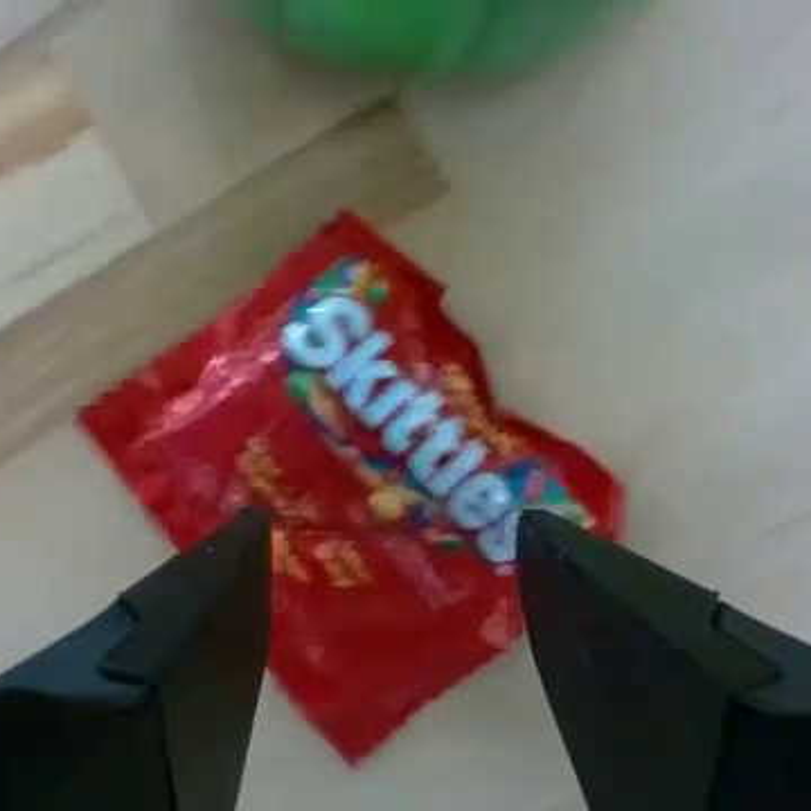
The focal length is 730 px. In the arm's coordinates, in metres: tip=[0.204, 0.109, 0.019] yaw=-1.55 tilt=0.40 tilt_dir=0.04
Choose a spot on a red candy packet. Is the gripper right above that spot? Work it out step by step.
Red candy packet: pixel (316, 415)
Spot straight below the gripper: (389, 526)
Gap right in the image ≈ -0.014 m
Gap up in the image ≈ 0.019 m
Image right, in the arm's axes = (cos(yaw), sin(yaw)) = (cos(-1.55), sin(-1.55)) = (0.021, -1.000)
Image up, in the arm's axes = (-sin(yaw), cos(yaw)) = (1.000, 0.021)
Move = gap right × image right + gap up × image up = -0.014 × (0.021, -1.000) + 0.019 × (1.000, 0.021) = (0.019, 0.014) m
New position = tip + move = (0.204, 0.109) + (0.019, 0.014) = (0.223, 0.123) m
Length of the move = √(0.019² + 0.014²) = 0.024 m
Lined up (within 0.02 m)? 0.024 ≥ 0.02, so no
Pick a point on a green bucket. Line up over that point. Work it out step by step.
Green bucket: pixel (366, 34)
Spot straight below the gripper: (389, 526)
Gap right in the image ≈ -0.005 m
Gap up in the image ≈ 0.080 m
Image right, in the arm's axes = (cos(yaw), sin(yaw)) = (cos(-1.55), sin(-1.55)) = (0.021, -1.000)
Image up, in the arm's axes = (-sin(yaw), cos(yaw)) = (1.000, 0.021)
Move = gap right × image right + gap up × image up = -0.005 × (0.021, -1.000) + 0.080 × (1.000, 0.021) = (0.080, 0.007) m
New position = tip + move = (0.204, 0.109) + (0.080, 0.007) = (0.284, 0.116) m
Length of the move = √(0.080² + 0.007²) = 0.080 m
Lined up to begin with (within 0.02 m)? 0.080 ≥ 0.02, so no
